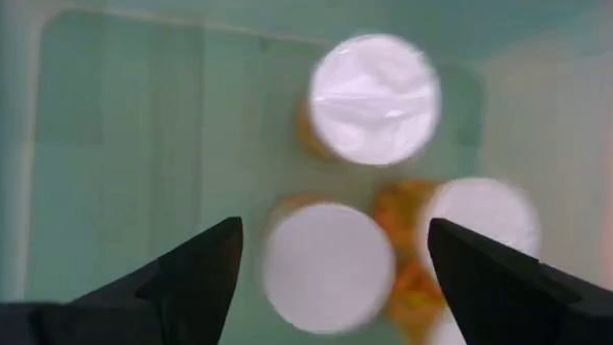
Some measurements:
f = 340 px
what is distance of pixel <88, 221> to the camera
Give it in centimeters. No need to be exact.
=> 17 centimeters from the camera.
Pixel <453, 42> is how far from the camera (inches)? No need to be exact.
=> Roughly 8 inches.
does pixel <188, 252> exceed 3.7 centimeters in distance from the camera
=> yes
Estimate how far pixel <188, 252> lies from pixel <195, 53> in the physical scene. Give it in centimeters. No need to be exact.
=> Around 13 centimeters, point to point.
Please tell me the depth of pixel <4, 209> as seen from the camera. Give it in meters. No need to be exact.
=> 0.16 meters or so.
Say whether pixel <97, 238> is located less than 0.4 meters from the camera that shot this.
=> yes
